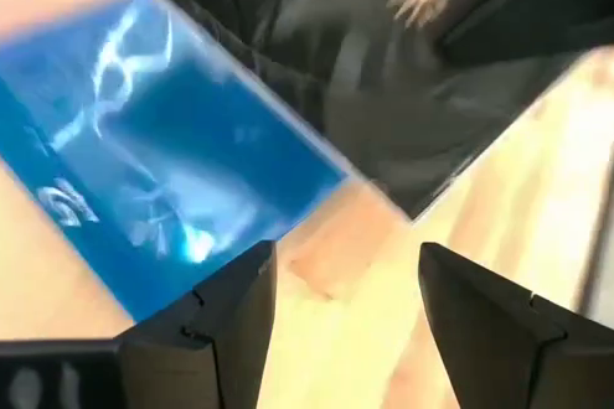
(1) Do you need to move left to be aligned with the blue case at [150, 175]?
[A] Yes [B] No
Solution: [A] Yes
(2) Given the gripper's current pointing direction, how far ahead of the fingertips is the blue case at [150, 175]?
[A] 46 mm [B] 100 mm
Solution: [B] 100 mm
